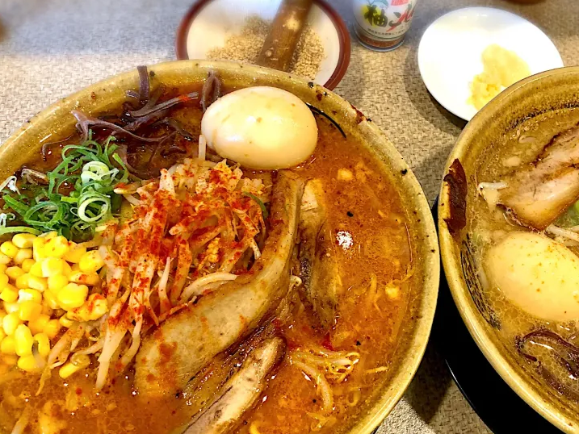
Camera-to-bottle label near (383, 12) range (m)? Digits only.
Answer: 0.432
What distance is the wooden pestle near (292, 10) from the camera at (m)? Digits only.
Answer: 0.431
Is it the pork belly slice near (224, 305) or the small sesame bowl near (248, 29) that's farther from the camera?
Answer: small sesame bowl
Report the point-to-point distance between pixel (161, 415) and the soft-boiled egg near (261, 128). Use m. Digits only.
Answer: 0.143
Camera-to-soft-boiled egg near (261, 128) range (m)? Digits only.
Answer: 0.330
